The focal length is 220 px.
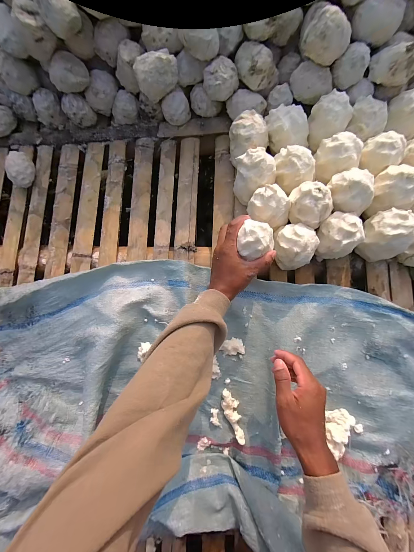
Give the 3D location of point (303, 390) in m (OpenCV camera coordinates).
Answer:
(0.143, 0.169, 0.332)

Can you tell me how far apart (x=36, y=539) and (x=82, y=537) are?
0.116 feet

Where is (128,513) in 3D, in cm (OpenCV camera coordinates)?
(-6.4, 19.5, 18.4)

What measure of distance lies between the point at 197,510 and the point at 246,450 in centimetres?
13.3

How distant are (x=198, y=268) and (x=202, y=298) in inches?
6.92

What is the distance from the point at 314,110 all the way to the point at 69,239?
64.7 centimetres

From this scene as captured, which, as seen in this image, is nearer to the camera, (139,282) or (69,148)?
(139,282)

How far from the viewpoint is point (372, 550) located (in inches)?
9.81

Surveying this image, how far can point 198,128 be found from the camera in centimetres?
56.8

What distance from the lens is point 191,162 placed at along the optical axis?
22.41 inches

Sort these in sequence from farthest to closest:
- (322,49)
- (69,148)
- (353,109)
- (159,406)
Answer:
(69,148), (353,109), (322,49), (159,406)

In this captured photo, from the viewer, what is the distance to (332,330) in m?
0.48

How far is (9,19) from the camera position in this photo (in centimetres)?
44.7

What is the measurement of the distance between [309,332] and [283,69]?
0.59 meters

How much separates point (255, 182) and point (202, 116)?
25.4cm

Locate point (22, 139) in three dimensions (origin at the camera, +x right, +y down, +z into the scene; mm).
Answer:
(-500, -370, 609)

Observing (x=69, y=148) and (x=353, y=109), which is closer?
(x=353, y=109)

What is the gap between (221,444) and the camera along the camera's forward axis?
47.5 centimetres

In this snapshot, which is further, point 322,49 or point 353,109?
point 353,109

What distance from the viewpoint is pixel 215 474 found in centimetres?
44.3

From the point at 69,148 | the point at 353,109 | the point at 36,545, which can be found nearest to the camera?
the point at 36,545

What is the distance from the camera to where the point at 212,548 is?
463mm

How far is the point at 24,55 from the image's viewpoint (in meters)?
0.49
